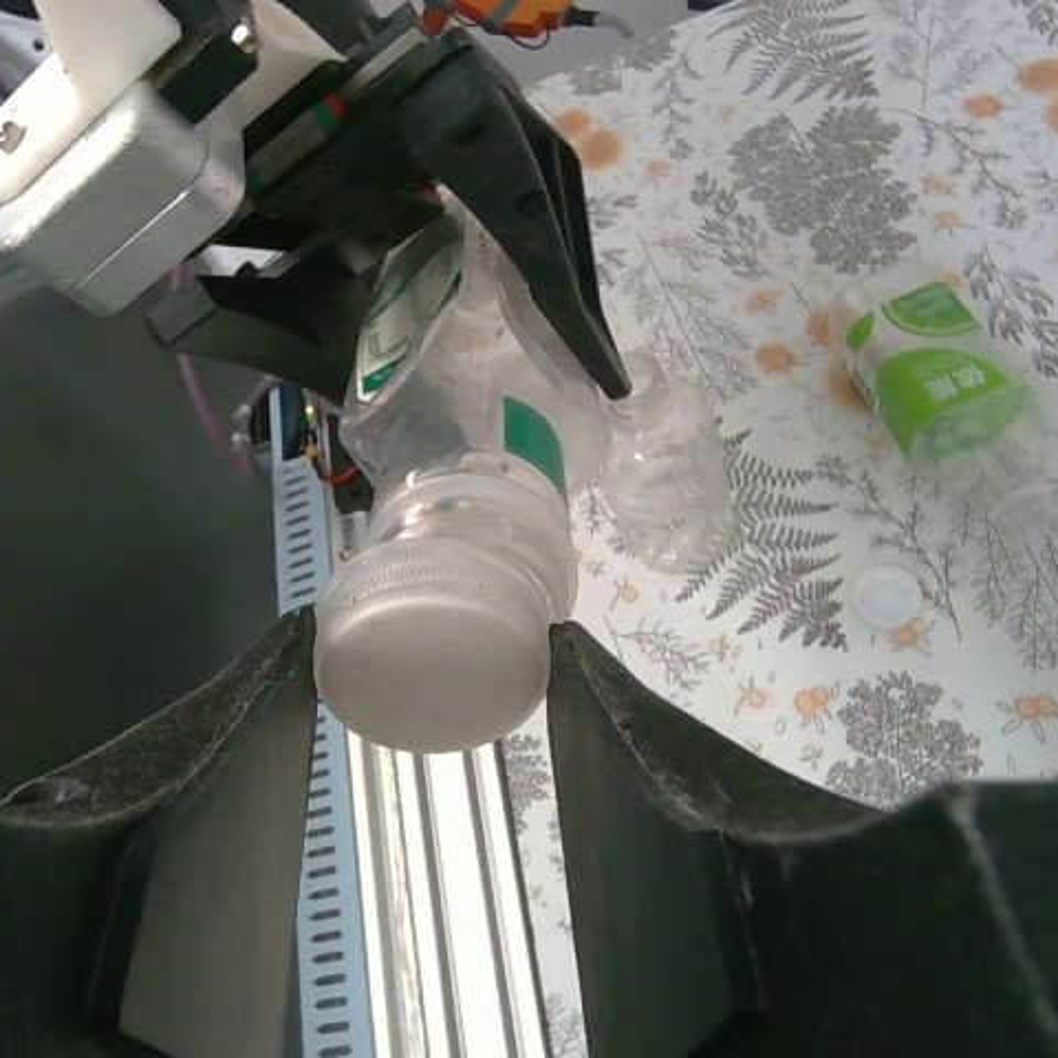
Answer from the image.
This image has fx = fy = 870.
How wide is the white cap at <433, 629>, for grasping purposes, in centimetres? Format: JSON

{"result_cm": 3.6}

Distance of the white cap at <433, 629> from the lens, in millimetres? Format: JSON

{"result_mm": 132}

